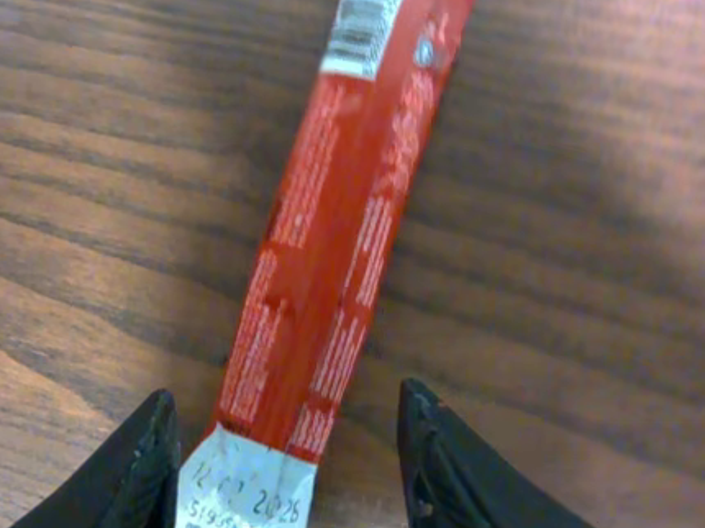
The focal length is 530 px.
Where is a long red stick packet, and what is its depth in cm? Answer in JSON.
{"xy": [246, 471], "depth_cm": 10.3}
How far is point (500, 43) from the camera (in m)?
0.13
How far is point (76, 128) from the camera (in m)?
0.14
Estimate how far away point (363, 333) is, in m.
0.11
